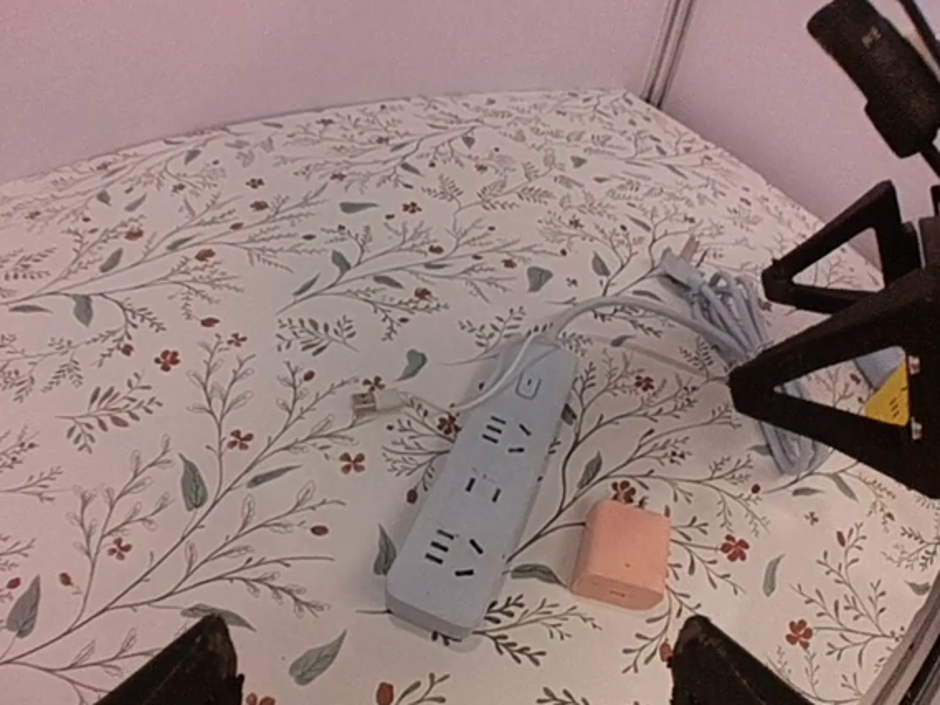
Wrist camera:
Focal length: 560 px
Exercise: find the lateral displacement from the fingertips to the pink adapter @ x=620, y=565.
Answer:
Close to 7.5 centimetres right.
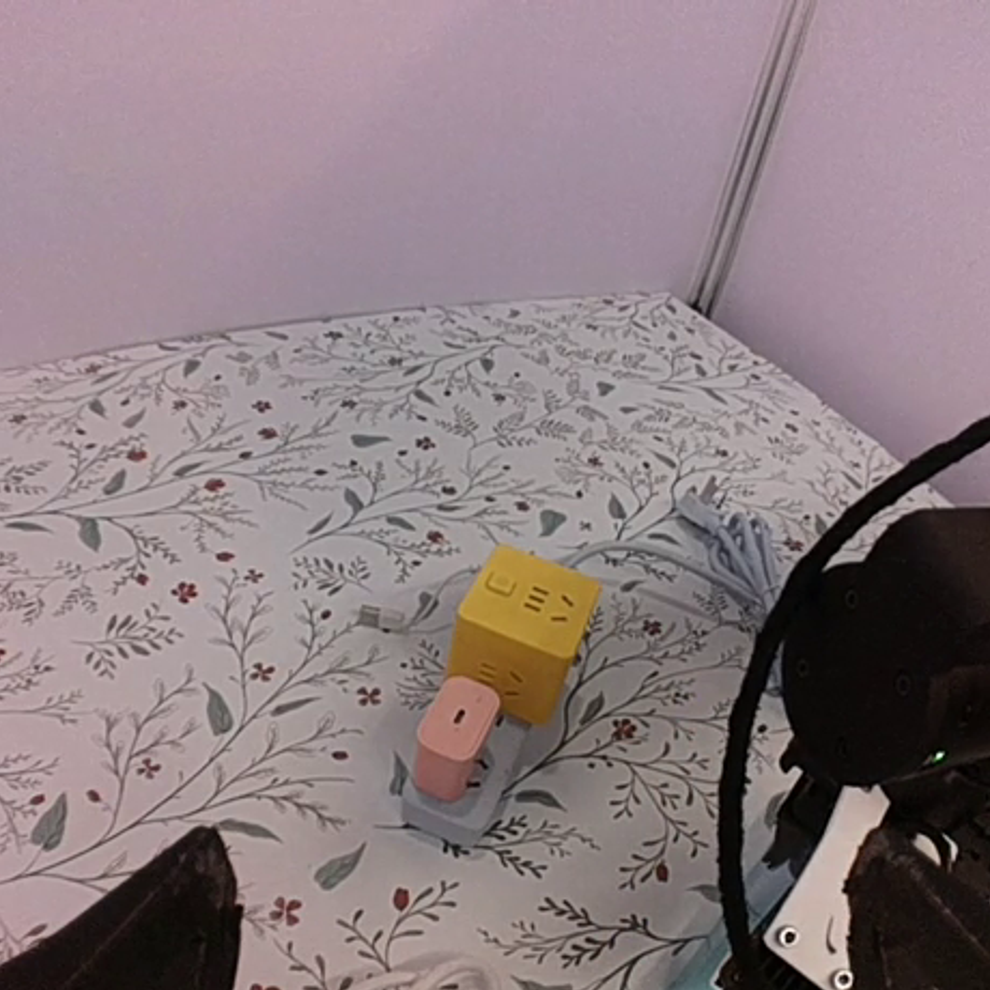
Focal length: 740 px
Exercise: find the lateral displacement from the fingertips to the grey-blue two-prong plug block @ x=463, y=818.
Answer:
Close to 3.7 centimetres left.
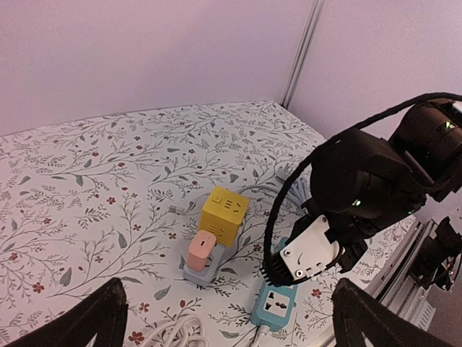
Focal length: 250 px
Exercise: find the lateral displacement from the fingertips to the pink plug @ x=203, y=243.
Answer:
Close to 3.5 centimetres left.
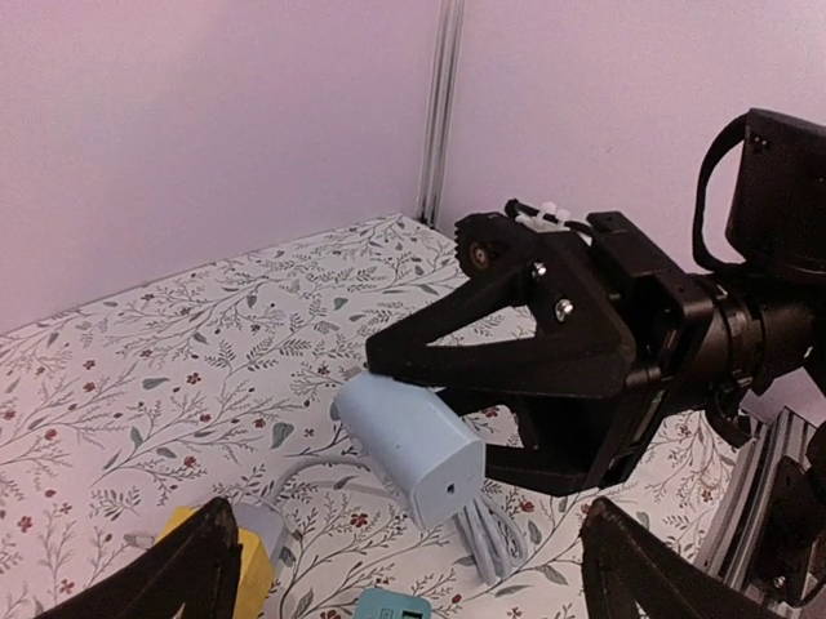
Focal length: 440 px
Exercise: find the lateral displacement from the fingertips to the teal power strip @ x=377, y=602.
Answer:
Close to 2.1 centimetres left.
